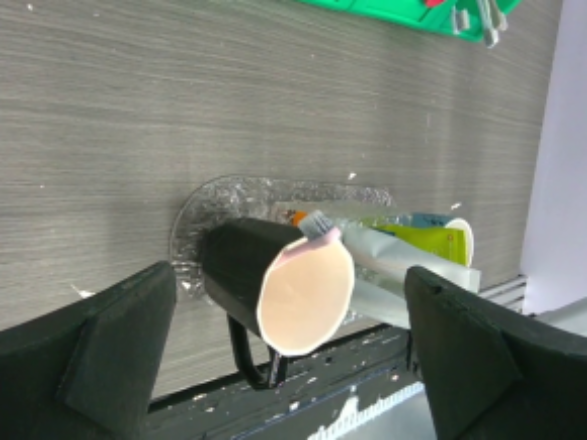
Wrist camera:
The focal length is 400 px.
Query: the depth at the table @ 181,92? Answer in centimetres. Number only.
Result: 30.2
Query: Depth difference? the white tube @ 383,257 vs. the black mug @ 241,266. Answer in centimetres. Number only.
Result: 5.8
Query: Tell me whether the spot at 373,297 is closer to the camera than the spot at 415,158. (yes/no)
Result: yes
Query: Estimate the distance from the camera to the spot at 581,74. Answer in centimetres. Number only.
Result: 70.4
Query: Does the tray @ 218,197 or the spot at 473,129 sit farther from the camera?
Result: spot at 473,129
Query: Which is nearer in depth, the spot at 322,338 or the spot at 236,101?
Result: spot at 322,338
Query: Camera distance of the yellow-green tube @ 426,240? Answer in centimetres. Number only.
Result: 31.4
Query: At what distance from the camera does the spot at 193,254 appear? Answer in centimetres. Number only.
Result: 33.0
